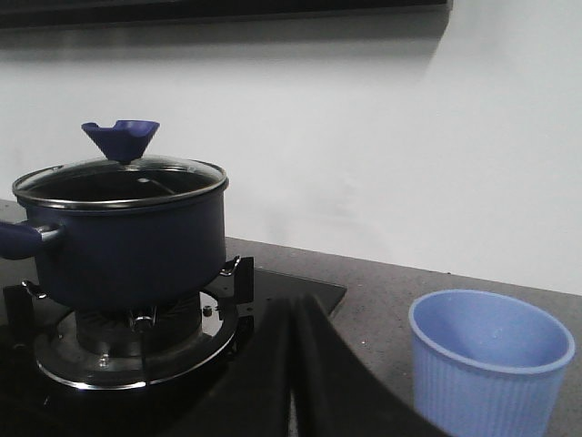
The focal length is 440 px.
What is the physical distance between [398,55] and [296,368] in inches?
19.73

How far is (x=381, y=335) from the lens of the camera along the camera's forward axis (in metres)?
0.434

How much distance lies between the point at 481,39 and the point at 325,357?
505 mm

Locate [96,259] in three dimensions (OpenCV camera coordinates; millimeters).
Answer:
(-144, 36, 326)

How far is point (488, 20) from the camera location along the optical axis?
19.13 inches

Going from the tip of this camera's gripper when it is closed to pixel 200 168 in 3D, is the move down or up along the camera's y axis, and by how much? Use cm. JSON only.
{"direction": "up", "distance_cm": 7.1}

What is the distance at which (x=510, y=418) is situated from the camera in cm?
21.1

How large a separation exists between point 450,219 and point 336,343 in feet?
1.670

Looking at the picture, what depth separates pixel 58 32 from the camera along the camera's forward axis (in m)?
0.715

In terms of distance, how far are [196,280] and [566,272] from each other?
430 mm

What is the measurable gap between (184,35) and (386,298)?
45.4cm

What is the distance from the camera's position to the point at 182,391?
34.1 cm

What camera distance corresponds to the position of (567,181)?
50.0 centimetres

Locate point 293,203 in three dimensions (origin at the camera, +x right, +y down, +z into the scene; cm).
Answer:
(-0.2, -0.8, 64.2)

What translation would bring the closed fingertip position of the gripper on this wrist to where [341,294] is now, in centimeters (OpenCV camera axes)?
(5.2, 6.4, 38.5)

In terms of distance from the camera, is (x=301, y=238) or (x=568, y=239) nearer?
(x=568, y=239)

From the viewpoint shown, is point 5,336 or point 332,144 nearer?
point 5,336

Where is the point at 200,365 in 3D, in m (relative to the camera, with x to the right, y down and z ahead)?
(-0.077, 0.127, 0.365)

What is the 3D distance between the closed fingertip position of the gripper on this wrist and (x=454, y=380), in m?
0.139

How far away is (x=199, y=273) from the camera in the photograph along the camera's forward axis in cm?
36.9

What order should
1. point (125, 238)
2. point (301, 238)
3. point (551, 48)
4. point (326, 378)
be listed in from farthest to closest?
point (301, 238), point (551, 48), point (125, 238), point (326, 378)

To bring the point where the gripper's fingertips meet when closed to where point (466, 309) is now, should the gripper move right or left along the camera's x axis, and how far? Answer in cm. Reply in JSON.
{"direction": "right", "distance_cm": 10.7}

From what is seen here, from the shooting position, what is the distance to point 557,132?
0.491 m

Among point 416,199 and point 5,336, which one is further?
point 416,199

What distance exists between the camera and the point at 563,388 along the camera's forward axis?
0.359 metres

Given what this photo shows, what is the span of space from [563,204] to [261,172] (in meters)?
0.382

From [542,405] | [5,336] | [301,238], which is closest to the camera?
[542,405]
